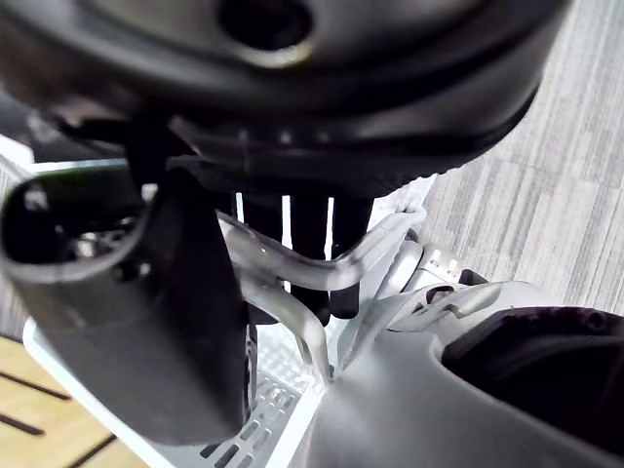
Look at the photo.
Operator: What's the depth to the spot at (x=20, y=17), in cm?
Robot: 3.4cm
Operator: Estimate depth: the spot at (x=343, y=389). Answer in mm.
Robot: 118mm
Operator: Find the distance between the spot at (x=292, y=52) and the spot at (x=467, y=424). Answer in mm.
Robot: 82mm
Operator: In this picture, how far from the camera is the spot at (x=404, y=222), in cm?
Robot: 13.8cm
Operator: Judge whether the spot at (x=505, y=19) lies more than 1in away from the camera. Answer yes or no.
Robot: yes
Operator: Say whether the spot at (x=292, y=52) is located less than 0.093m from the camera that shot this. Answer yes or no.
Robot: yes
